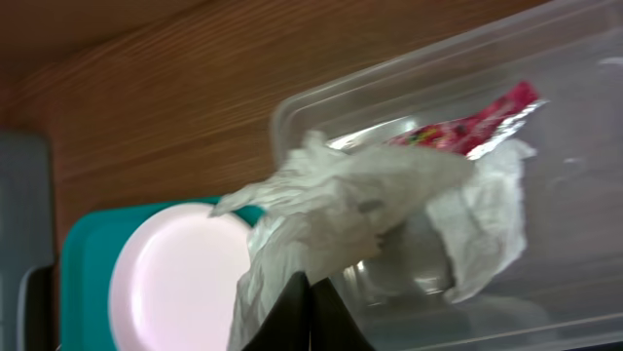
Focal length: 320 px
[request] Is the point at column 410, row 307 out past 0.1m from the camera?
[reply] yep
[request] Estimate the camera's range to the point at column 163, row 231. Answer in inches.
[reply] Around 13in.
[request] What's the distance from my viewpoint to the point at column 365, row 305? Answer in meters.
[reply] Around 0.29m.
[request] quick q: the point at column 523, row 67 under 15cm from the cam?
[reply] nope
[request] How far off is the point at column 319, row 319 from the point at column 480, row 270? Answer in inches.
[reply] Around 9in, point to point.
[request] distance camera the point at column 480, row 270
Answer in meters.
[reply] Around 0.25m.
